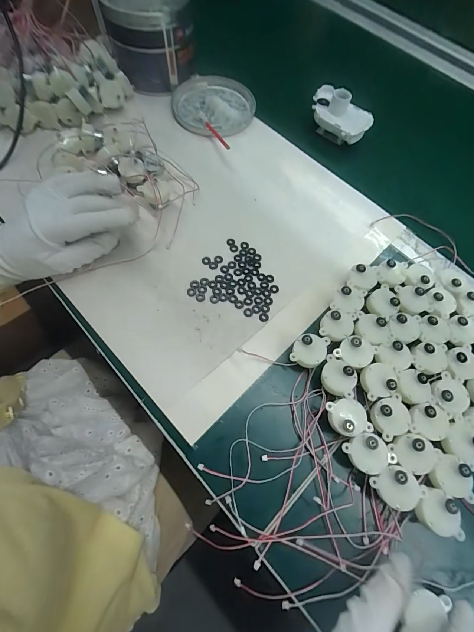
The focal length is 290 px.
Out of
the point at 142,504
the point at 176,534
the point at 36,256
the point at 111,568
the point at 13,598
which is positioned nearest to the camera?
the point at 13,598

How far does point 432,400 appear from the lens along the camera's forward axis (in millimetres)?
278

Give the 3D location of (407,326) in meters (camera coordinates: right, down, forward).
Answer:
(0.180, 0.011, 0.304)

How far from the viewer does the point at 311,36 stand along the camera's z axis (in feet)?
2.108

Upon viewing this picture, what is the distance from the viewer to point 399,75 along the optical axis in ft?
1.923

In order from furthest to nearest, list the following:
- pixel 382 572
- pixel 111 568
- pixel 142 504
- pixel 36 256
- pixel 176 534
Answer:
pixel 176 534
pixel 142 504
pixel 111 568
pixel 36 256
pixel 382 572

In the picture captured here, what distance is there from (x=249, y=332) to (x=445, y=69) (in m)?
0.681

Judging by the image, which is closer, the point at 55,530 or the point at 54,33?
the point at 55,530

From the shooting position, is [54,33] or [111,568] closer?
[111,568]

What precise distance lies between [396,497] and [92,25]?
704 millimetres

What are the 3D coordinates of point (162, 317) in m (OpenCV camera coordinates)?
(-0.080, 0.001, 0.318)

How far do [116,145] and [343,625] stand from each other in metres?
0.522

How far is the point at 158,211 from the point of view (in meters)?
0.366

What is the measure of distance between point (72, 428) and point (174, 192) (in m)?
0.328

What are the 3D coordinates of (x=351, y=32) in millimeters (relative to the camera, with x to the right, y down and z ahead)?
(270, -666, 646)

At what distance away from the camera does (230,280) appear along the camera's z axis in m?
0.341

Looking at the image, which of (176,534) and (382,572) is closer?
(382,572)

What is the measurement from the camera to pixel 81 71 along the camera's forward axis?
39.2 cm

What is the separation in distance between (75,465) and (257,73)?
3.209ft

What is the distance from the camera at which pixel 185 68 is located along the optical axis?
0.452 m

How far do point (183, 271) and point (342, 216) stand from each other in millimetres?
228

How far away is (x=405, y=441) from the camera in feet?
0.858

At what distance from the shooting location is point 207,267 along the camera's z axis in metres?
0.347
